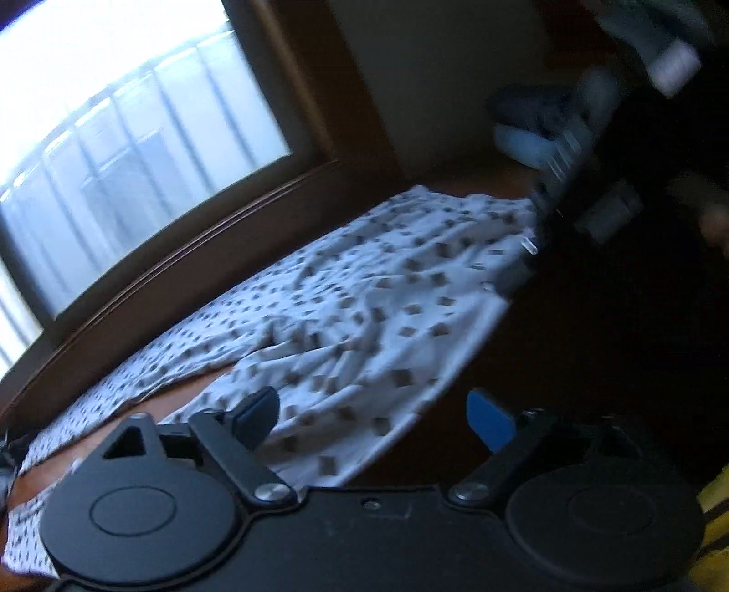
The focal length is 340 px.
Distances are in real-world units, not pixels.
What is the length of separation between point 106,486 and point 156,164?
677 mm

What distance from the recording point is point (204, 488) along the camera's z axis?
5.5cm

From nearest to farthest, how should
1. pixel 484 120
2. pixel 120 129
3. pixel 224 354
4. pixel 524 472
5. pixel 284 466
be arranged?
pixel 524 472 < pixel 284 466 < pixel 224 354 < pixel 120 129 < pixel 484 120

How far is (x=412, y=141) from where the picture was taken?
1.931 feet

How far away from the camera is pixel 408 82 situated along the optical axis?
0.542 m

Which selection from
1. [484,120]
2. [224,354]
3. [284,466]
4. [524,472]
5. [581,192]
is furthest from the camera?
[484,120]

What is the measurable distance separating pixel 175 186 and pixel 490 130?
26.31 inches

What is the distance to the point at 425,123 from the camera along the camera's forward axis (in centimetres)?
58.4

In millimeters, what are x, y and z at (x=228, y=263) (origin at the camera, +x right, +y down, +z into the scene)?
(-233, -71, 518)

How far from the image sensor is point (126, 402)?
1.049ft

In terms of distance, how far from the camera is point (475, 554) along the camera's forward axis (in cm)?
4.2

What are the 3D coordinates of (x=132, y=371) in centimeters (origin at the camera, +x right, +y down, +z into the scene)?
(-35.0, 9.5, 39.8)

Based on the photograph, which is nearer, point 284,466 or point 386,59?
point 284,466

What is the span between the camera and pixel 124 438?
0.070m

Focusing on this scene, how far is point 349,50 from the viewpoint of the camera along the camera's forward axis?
46.7cm

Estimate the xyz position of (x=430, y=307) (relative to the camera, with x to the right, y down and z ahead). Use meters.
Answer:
(0.043, 0.001, 0.244)

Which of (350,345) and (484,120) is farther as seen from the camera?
(484,120)

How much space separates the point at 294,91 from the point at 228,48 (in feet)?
0.605

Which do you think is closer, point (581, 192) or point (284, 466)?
point (581, 192)

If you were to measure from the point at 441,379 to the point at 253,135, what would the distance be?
608mm

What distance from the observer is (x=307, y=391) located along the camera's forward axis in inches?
8.66

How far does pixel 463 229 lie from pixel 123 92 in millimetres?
681

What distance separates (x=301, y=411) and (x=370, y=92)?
541mm
